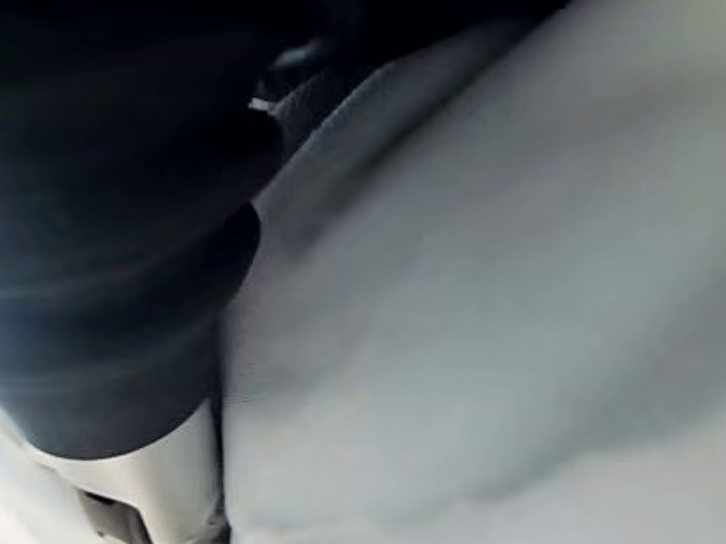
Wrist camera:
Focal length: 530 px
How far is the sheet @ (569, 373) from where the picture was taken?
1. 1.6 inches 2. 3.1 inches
2
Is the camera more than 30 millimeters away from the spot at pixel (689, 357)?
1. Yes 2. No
1
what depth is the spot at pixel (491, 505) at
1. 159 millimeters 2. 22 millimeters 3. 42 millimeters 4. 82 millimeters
4
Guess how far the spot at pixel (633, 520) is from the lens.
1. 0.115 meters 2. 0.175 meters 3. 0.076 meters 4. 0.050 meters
3
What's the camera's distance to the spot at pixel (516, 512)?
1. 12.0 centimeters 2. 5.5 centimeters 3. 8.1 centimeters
3
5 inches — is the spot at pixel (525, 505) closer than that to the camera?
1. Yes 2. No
1
